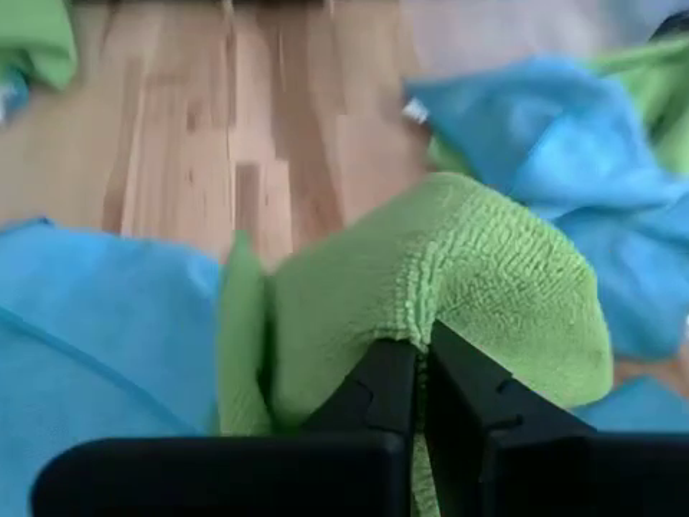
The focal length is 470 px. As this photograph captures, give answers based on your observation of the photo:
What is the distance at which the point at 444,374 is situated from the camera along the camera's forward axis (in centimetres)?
7.6

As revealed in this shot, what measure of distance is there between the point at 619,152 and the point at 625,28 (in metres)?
0.225

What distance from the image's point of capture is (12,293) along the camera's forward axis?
317 millimetres

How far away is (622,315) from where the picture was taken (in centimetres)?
31.7

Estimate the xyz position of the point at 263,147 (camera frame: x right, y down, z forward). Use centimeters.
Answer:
(-7.0, -9.7, 41.1)

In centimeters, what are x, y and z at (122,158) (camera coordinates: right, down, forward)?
(-18.7, -8.5, 40.5)

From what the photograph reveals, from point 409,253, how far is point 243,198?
0.981ft

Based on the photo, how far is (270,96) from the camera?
0.438 meters

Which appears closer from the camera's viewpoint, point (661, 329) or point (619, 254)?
point (661, 329)

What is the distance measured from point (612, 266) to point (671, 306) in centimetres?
5.0

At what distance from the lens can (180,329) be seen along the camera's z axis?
12.72 inches

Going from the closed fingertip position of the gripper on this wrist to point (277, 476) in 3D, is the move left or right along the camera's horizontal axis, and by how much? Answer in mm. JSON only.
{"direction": "left", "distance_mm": 23}

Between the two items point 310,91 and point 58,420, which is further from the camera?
point 310,91

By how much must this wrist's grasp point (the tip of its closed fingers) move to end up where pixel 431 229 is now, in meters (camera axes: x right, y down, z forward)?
(0.004, -0.026, 0.007)

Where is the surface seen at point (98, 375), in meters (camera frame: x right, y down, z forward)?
(-0.160, 0.076, 0.314)

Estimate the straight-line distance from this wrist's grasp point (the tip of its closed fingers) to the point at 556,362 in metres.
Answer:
0.050

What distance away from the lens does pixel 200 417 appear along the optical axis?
11.83 inches

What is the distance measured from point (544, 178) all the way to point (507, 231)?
0.767 ft

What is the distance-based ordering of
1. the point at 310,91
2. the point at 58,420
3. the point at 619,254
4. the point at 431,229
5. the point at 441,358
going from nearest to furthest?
the point at 441,358 < the point at 431,229 < the point at 58,420 < the point at 619,254 < the point at 310,91

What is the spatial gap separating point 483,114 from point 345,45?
0.568ft

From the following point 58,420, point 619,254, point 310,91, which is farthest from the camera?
point 310,91

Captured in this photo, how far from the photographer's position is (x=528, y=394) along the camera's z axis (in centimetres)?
6.7

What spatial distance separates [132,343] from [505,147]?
0.309 metres

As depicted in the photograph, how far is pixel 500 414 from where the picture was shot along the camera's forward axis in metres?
0.062

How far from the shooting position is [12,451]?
0.966ft

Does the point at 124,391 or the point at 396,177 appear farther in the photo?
the point at 396,177

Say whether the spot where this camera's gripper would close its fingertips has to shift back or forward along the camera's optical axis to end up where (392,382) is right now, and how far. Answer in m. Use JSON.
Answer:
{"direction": "back", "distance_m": 0.036}
